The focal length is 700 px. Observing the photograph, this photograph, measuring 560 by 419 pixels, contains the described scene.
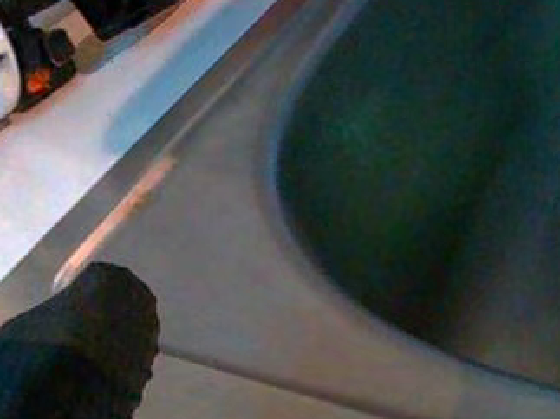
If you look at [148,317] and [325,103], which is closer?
[148,317]

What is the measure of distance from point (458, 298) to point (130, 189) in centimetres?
17.5

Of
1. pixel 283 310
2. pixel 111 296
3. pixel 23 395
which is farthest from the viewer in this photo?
pixel 283 310

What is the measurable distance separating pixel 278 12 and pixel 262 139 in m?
0.08

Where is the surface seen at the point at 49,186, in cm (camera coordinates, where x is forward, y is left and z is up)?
(24.0, 7.7, 0.7)

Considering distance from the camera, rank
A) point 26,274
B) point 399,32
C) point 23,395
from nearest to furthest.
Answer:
1. point 23,395
2. point 26,274
3. point 399,32

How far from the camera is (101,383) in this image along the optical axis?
0.08m

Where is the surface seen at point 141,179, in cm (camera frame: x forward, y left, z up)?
(21.4, 4.1, 0.9)

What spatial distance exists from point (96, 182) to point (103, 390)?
14.8cm

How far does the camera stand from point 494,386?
0.12 meters

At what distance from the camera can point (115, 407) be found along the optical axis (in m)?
0.08

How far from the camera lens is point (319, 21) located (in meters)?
0.26

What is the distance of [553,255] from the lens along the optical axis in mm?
348

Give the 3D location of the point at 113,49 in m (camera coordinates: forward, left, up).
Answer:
(0.314, 0.072, 0.070)

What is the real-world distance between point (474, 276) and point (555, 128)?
12.0 cm

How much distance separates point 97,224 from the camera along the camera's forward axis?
0.667ft

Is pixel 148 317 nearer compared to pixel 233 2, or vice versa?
pixel 148 317

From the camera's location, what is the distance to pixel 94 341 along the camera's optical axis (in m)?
0.08

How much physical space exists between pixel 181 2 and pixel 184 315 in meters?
0.20

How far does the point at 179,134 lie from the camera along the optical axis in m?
0.23

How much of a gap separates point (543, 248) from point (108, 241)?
0.24 m

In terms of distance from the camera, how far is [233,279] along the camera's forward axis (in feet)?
0.54

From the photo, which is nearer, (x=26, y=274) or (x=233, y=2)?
(x=26, y=274)
